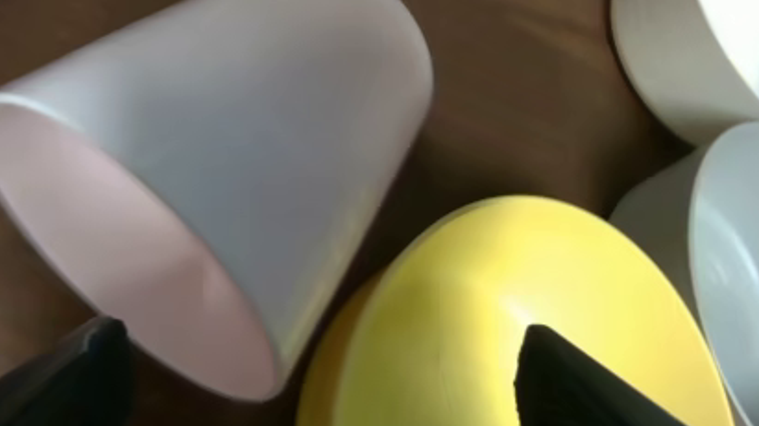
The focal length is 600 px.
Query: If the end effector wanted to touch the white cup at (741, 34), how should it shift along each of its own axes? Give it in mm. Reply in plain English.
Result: Should be 207 millimeters to the right, 3 millimeters up and 218 millimeters forward.
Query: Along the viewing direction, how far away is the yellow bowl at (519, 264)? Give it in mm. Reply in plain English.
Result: 175 millimeters or so.
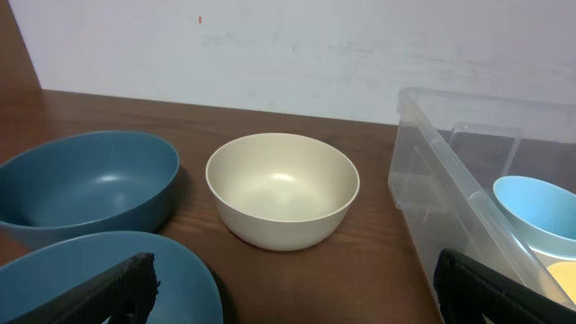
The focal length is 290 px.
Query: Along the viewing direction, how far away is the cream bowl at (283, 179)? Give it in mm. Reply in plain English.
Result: 390 millimeters or so.
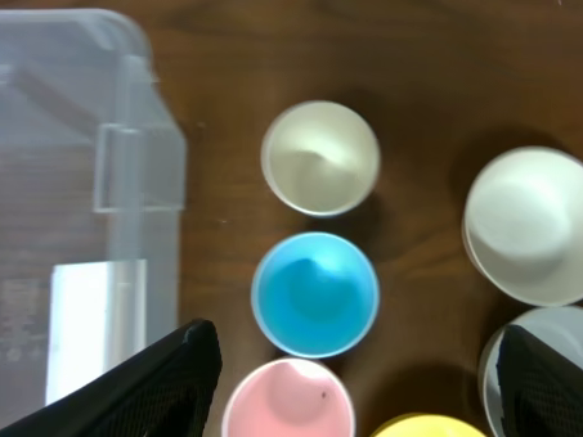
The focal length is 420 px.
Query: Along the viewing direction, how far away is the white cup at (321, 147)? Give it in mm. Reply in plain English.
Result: 332 millimeters or so.
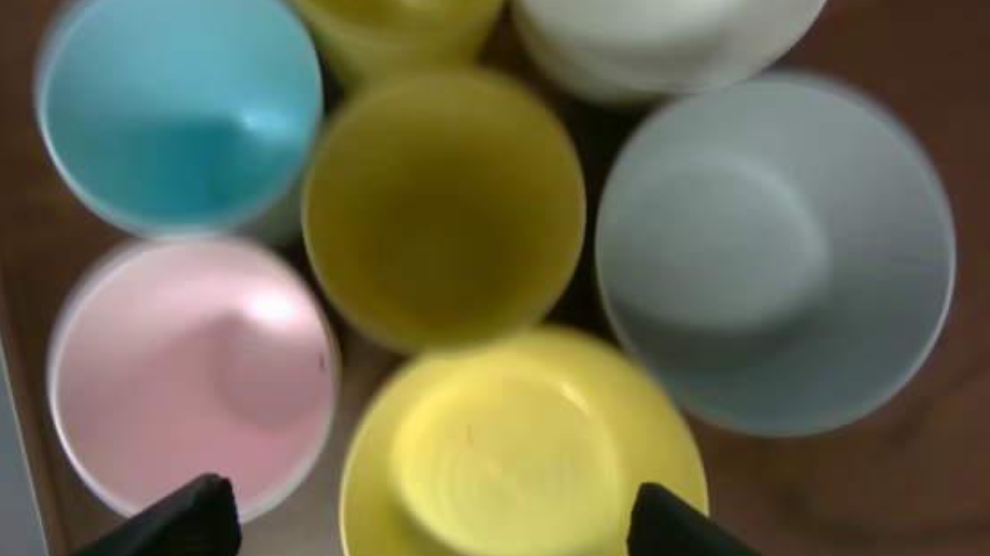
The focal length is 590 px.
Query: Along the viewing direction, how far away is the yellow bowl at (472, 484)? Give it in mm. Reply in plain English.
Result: 230 millimeters or so.
